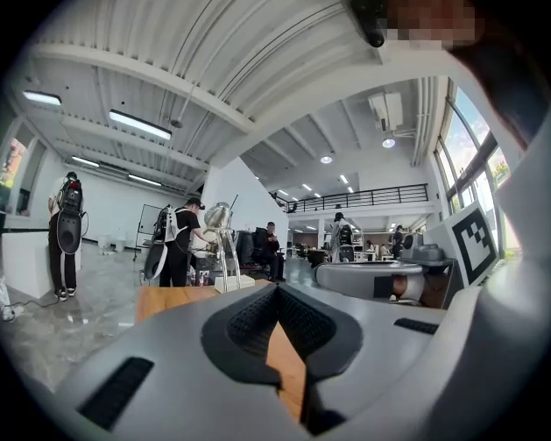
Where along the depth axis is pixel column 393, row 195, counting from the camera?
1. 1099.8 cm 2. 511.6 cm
2
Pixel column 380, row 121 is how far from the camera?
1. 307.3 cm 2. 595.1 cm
1
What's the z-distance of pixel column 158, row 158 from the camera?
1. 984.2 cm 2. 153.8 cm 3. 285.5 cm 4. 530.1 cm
3
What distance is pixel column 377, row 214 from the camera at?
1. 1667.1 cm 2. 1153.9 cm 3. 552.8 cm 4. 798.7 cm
3
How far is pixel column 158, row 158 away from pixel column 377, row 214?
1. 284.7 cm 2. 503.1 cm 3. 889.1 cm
3
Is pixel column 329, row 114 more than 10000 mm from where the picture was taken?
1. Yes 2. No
2
